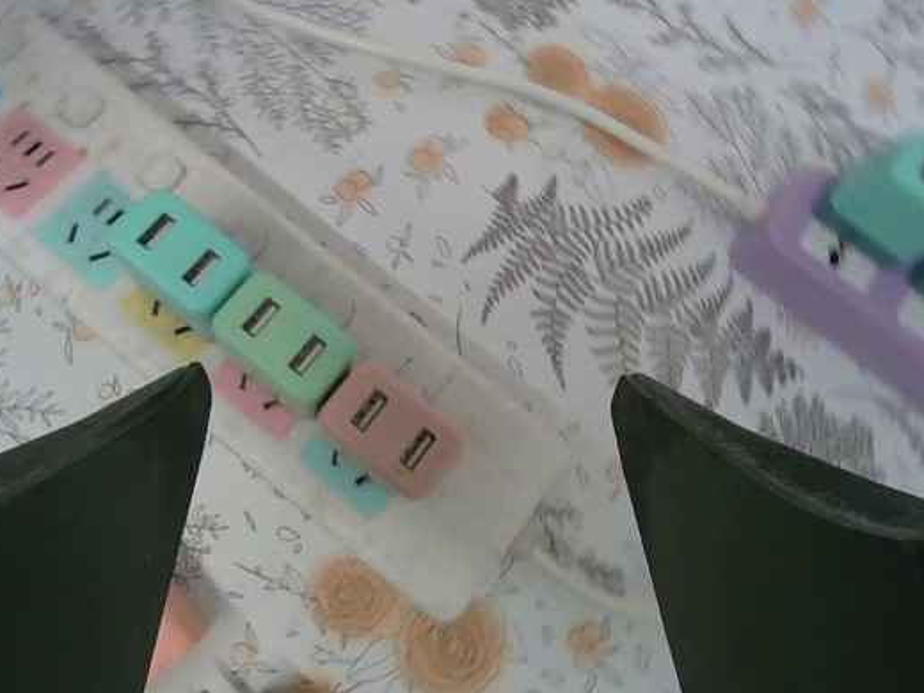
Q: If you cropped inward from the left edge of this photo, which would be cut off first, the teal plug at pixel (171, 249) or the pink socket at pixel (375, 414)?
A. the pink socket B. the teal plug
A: B. the teal plug
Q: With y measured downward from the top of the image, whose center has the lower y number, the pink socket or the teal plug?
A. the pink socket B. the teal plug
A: B. the teal plug
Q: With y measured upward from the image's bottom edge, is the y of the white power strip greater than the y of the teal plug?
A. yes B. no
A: B. no
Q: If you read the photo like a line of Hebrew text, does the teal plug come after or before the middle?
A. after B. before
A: A. after
